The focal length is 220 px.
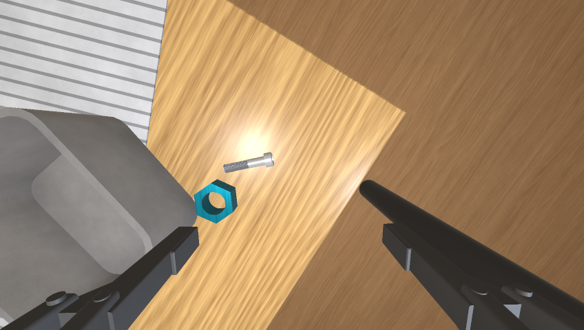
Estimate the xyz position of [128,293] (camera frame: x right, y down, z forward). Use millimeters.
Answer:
(-58, 45, 76)

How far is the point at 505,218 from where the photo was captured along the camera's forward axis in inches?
42.10

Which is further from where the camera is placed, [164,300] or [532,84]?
[532,84]

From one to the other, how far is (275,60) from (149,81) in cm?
13.4

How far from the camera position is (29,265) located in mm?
205

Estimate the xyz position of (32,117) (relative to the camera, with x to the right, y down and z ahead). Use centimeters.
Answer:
(-18.3, -3.4, 15.3)

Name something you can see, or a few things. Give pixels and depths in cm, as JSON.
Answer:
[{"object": "bin", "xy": [67, 210], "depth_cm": 24.4}, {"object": "bolt", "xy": [250, 163], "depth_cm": 23.0}, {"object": "nut", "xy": [209, 209], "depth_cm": 23.8}]

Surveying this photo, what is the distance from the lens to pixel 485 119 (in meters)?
1.00

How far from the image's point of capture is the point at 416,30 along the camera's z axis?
37.11 inches

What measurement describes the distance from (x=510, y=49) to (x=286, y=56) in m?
1.28

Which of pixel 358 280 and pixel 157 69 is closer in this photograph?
pixel 157 69

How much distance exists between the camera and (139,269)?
0.294 feet

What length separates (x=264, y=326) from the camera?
0.27 metres

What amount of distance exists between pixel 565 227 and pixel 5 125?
185.4 centimetres

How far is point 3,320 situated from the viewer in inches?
10.54

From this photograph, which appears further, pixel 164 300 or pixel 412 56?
pixel 412 56

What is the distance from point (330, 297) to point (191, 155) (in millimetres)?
1174

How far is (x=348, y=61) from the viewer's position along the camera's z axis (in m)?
0.96
